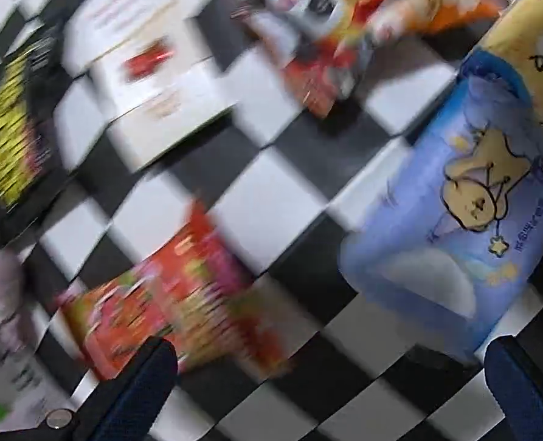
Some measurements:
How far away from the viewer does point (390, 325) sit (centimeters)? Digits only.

15.8

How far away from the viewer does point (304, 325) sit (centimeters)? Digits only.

16.6

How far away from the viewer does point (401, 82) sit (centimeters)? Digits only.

14.3

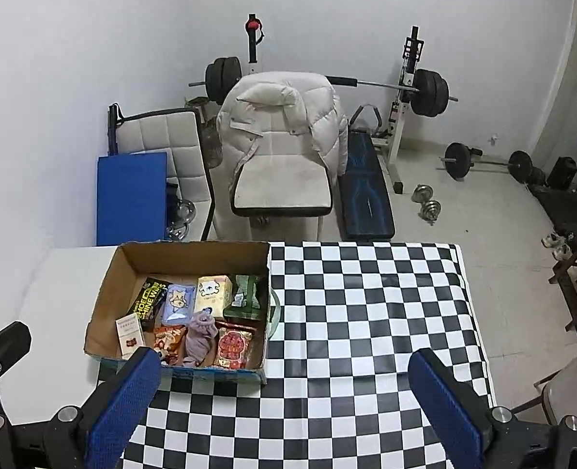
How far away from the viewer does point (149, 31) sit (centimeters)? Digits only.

115.5

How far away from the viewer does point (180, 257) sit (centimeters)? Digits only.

59.6

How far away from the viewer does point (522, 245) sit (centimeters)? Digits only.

162.6

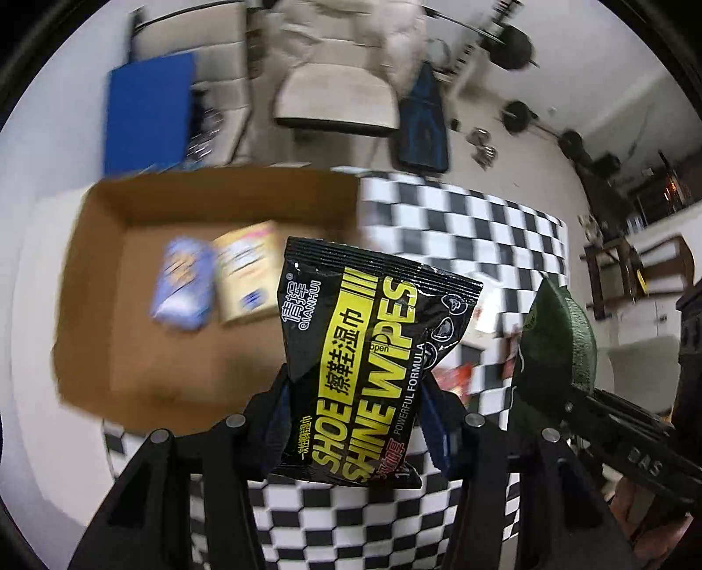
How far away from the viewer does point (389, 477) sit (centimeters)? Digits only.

10.0

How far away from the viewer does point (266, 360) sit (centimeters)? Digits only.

29.3

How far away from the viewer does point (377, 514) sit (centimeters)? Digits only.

28.4

